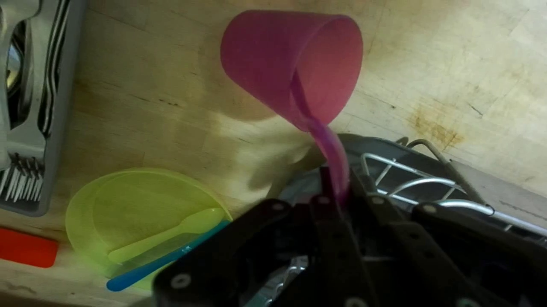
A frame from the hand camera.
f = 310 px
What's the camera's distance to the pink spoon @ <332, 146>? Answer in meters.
~0.153 meters.
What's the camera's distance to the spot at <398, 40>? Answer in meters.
~0.269 meters.
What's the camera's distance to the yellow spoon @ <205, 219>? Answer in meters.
~0.358 meters.
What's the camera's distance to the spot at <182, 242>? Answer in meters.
~0.371 meters.
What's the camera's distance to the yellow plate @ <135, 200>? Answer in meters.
~0.349 meters.
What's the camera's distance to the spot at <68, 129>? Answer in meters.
~0.301 meters.
